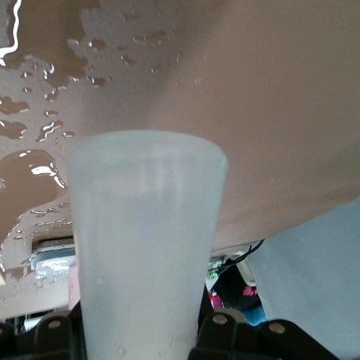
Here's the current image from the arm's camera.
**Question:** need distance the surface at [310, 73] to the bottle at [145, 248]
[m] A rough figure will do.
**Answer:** The bottle at [145, 248] lies at a distance from the surface at [310, 73] of about 0.24 m.

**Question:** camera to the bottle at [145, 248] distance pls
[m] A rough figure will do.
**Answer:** The distance from the camera to the bottle at [145, 248] is 0.12 m.

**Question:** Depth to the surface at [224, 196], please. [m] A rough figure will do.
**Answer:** From the lens, the surface at [224, 196] is about 0.55 m away.

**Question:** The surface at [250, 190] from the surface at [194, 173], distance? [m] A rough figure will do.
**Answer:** The distance of the surface at [250, 190] from the surface at [194, 173] is about 0.45 m.

